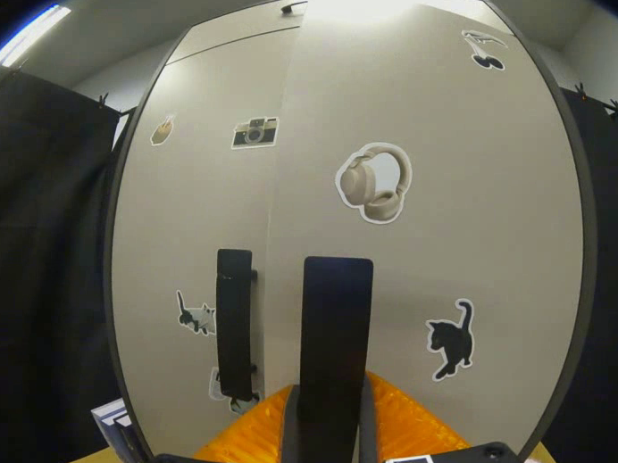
the surface at (323, 315) depth estimate ... 119 mm.
the surface at (239, 83) minus the surface at (228, 366) depth ... 41 mm.
lens-to-surface at (527, 119) distance ... 139 mm.
depth reading for the surface at (530, 95) ... 138 mm.
distance camera to the surface at (534, 316) ... 125 mm.
camera-to-surface at (270, 366) distance ... 135 mm.
line length the surface at (534, 316) to the surface at (228, 366) ... 200 mm.
